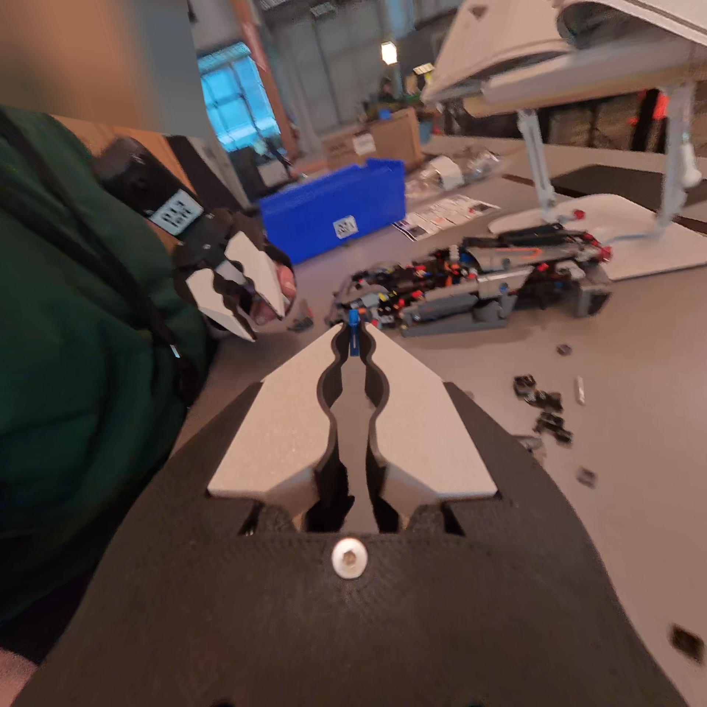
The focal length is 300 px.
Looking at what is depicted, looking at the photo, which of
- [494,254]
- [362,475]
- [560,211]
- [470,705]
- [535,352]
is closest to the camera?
[470,705]

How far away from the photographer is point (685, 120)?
0.241m

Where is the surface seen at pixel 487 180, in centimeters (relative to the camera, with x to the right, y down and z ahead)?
(29.1, -37.6, 64.6)

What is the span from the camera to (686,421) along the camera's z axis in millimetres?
182

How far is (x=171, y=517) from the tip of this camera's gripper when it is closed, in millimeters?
111

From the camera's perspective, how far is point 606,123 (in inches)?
112.27

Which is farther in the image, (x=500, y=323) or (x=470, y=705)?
(x=500, y=323)

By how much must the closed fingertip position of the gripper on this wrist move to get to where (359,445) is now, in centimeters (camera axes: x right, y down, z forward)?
(0.4, 8.8, 8.5)

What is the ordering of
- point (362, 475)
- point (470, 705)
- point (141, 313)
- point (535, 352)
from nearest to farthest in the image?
point (470, 705) < point (362, 475) < point (535, 352) < point (141, 313)

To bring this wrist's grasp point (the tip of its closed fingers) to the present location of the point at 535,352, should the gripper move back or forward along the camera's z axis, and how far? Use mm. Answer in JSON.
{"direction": "forward", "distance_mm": 103}

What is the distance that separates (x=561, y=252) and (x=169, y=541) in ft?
1.083

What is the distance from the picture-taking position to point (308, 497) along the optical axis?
2.79 inches

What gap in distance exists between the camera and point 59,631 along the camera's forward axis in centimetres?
24.8

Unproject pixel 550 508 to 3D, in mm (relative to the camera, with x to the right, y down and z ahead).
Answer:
(40, 32, 61)

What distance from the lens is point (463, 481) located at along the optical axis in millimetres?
66

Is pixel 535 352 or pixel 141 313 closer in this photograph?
pixel 535 352

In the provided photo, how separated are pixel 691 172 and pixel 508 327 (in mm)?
151

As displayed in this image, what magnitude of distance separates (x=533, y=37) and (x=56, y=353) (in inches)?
19.51

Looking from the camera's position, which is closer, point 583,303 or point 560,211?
point 583,303

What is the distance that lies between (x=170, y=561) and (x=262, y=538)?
17 mm

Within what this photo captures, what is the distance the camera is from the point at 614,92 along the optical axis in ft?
0.818

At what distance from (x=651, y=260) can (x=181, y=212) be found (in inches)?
18.06

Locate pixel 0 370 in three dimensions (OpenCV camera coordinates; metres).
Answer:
(-0.235, 0.012, 0.198)

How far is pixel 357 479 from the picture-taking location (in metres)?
0.216

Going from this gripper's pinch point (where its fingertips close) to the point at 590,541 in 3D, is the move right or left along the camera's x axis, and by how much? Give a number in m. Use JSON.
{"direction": "right", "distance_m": 0.044}

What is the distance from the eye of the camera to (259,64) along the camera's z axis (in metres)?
3.941

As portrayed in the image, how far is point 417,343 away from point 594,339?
5.87 inches
